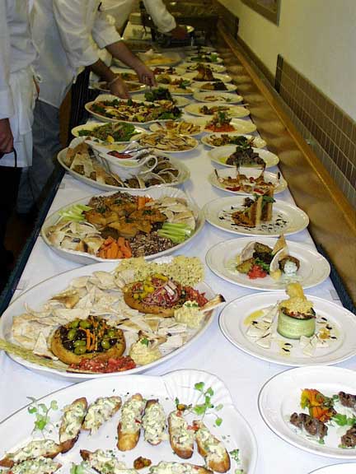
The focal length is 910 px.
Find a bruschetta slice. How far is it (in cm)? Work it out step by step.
Pixel: (130, 422)
Opposite edges: (124, 450), (137, 393)
Apparent size = sqrt((137 - 124)^2 + (450 - 393)^2) = 58 px
True size ≈ 10.1 cm
Distance from the camera = focal length * true size / apparent size = 910 * 10.1 / 58 = 158.5 cm
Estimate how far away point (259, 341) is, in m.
1.774
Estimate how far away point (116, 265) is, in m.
1.974
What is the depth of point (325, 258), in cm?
204.7
